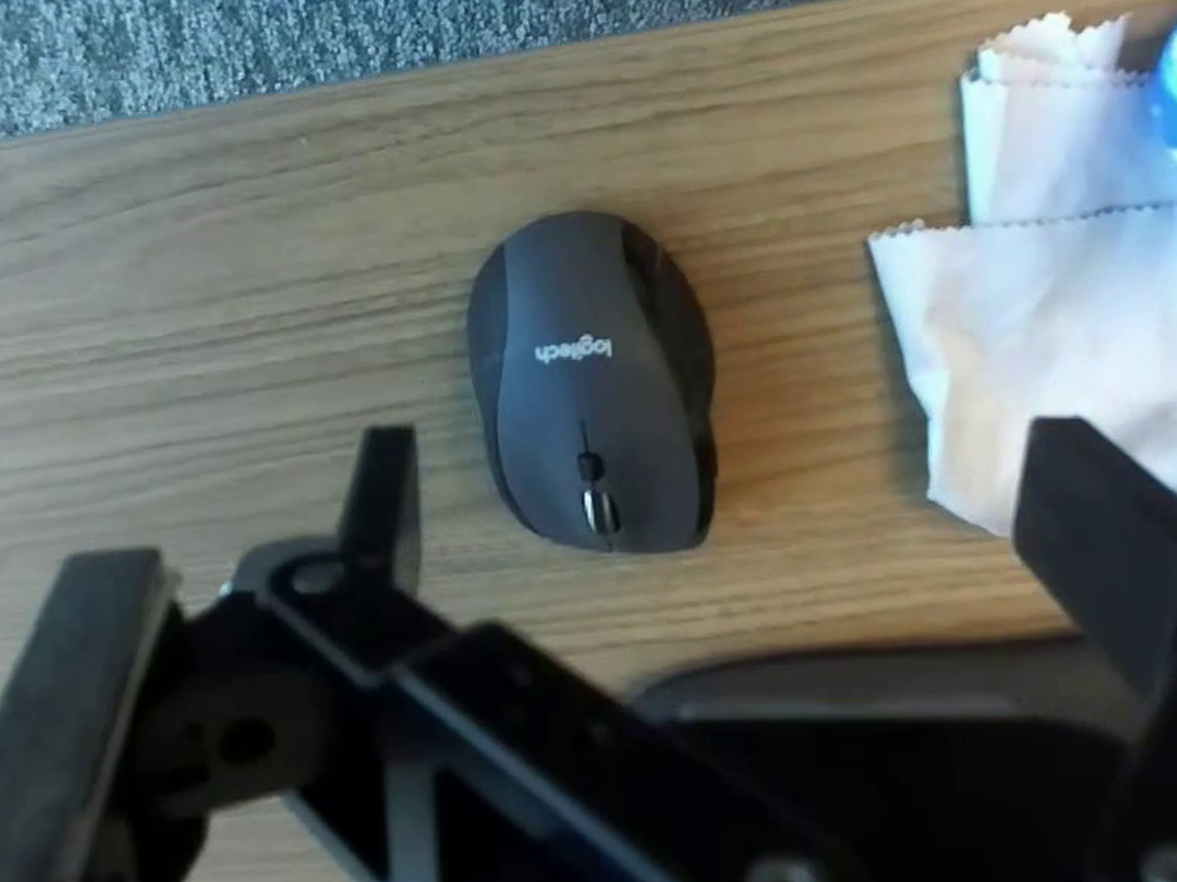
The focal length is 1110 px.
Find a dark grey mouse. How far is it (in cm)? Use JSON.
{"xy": [592, 388], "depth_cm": 28.8}
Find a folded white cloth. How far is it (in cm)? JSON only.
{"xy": [1117, 332], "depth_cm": 29.4}
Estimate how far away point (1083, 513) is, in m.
0.145
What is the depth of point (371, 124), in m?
0.318
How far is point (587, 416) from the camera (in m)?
0.290
